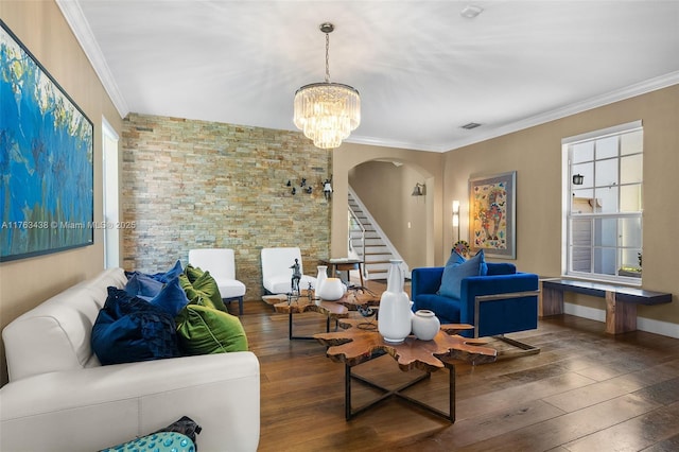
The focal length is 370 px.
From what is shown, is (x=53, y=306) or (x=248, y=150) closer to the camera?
(x=53, y=306)

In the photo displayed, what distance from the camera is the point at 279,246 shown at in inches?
243

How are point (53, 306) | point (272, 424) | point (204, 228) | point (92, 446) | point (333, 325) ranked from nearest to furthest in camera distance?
point (92, 446)
point (53, 306)
point (272, 424)
point (333, 325)
point (204, 228)

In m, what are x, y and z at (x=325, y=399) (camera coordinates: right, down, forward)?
(-0.10, 1.21, 2.57)

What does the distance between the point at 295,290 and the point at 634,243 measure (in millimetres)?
4132

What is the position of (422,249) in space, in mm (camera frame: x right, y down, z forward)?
(1883, 540, 8352)

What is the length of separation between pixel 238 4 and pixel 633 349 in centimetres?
466

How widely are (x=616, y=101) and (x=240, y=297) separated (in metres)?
5.38

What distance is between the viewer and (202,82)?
13.6ft

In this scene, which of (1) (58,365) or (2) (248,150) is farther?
(2) (248,150)

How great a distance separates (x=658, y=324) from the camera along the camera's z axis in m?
4.12

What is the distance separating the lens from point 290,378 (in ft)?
9.59

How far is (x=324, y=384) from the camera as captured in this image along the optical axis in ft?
9.21

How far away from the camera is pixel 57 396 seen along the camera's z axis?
1352 millimetres

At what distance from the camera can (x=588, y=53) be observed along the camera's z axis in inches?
137

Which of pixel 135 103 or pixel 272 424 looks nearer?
pixel 272 424

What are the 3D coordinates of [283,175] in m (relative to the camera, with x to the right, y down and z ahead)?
(-0.93, -0.84, 6.18)

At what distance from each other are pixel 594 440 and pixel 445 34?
306 centimetres

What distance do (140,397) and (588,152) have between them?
5.76 m

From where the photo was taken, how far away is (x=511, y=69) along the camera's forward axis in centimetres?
385

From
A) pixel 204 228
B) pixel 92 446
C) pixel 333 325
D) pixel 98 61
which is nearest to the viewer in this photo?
pixel 92 446

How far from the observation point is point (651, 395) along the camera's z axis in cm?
262

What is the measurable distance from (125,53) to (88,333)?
2870 mm
